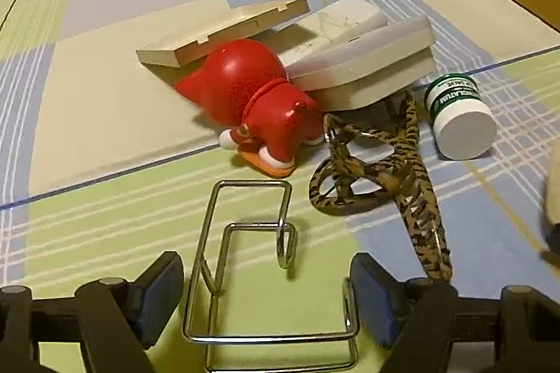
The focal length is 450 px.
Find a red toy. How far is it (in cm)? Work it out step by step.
Location: (240, 86)
Edge pixels: (209, 54), (295, 155)
Size in pixels = √((295 - 209)² + (155 - 54)²) = 133 px
Actual size ≈ 6.5 cm
Depth = focal length · actual size / size in pixels = 450 · 6.5 / 133 = 22.0 cm
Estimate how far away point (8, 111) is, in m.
0.270
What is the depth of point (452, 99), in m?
0.198
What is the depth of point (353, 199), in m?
0.186
